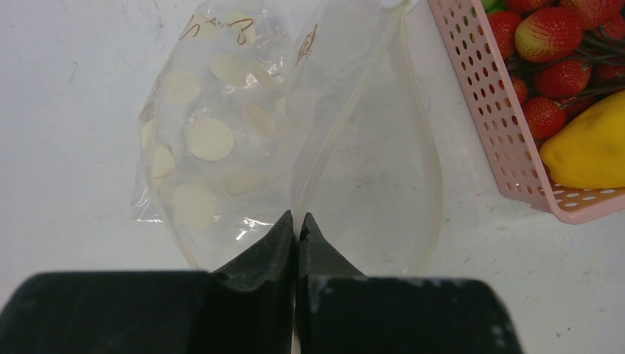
[request] How far into the scene is point [334, 243], counting from the camera? Answer in cm. Return JSON.
[reply] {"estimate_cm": 32.6}
[request] What is the Euclidean distance between point [16, 106] and point [278, 88]? Answer in cm. Return JSON.
[reply] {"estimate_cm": 27.6}
[request] How far does the camera sit from point [563, 150]? Answer in cm. Return JSON.
[reply] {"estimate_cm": 25.8}
[request] I'd like the distance from the camera to point [130, 168]. Answer in cm. Return JSON.
[reply] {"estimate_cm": 33.0}
